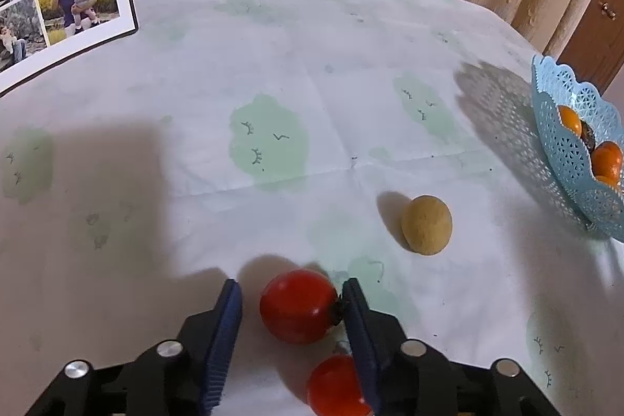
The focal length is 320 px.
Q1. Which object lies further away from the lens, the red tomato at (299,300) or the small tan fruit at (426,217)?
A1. the small tan fruit

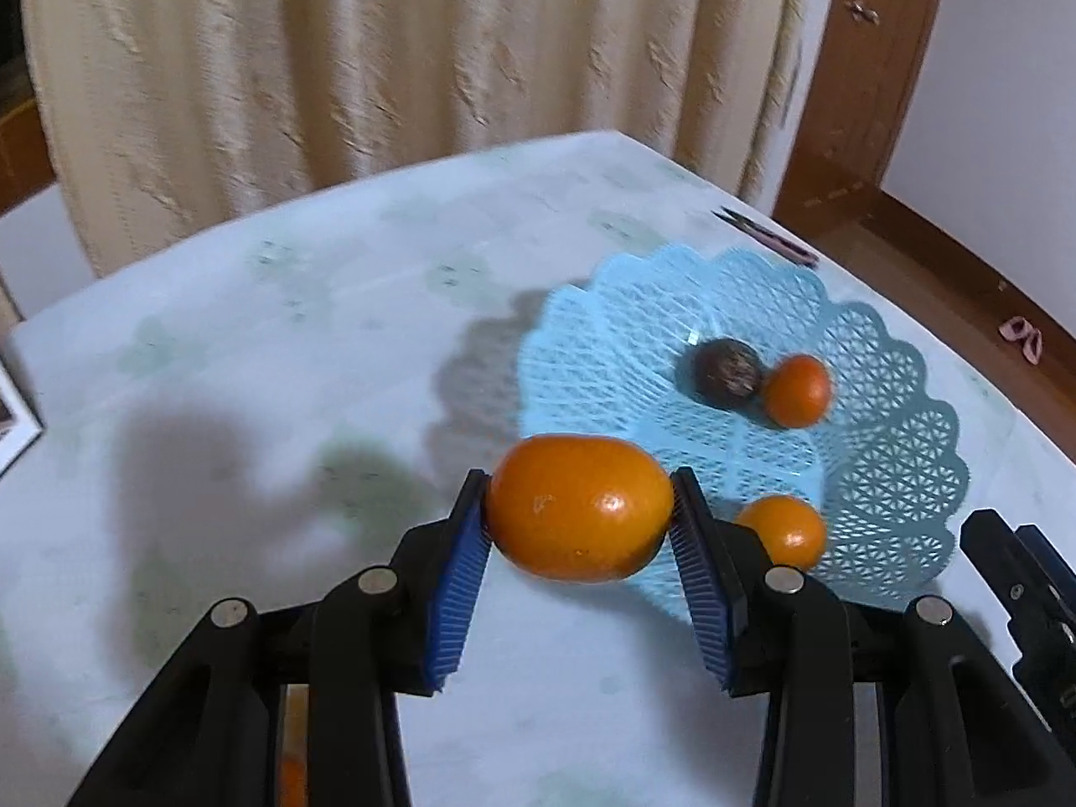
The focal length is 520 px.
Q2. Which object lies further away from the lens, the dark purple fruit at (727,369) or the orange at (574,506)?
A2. the dark purple fruit

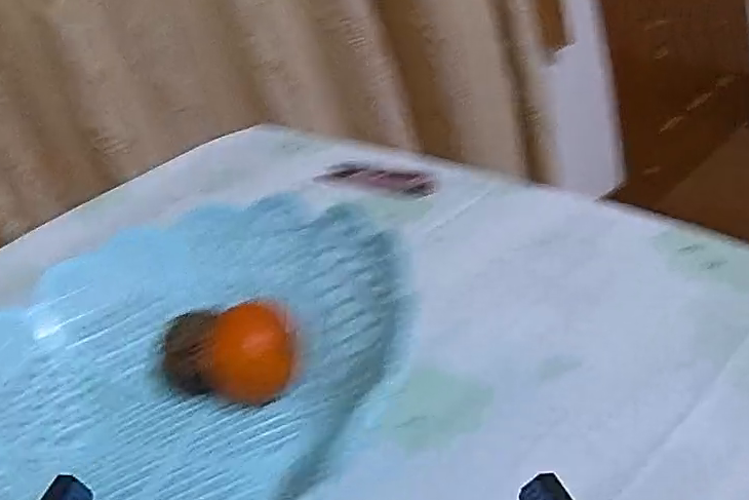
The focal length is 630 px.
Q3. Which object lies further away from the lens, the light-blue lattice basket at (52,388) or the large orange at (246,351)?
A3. the light-blue lattice basket

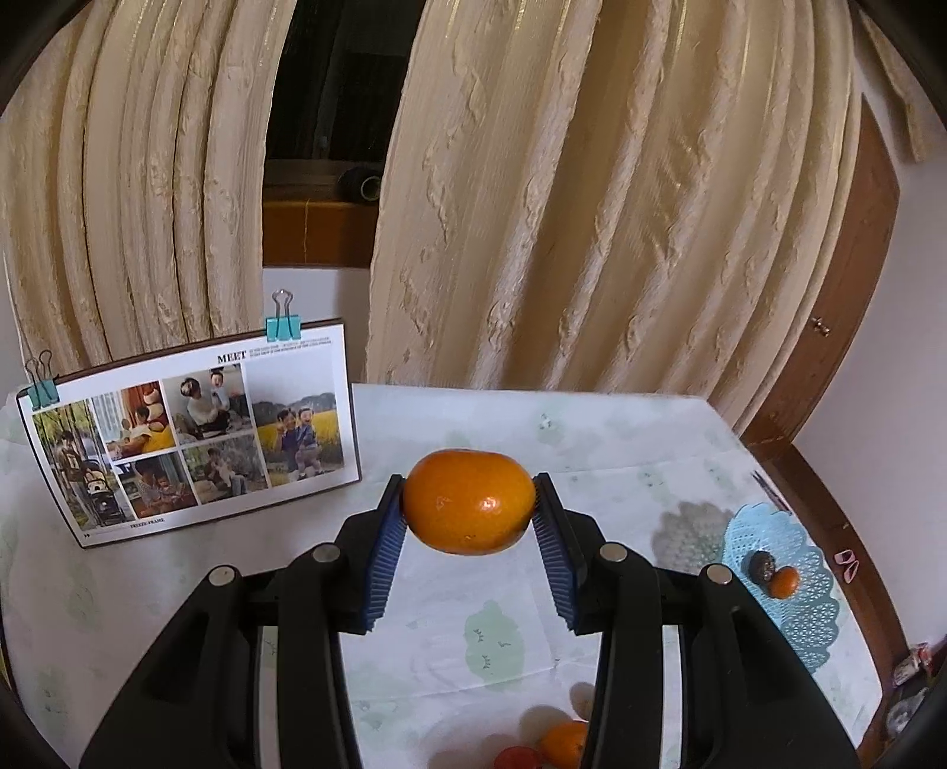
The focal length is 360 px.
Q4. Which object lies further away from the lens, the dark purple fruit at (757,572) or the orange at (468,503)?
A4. the dark purple fruit

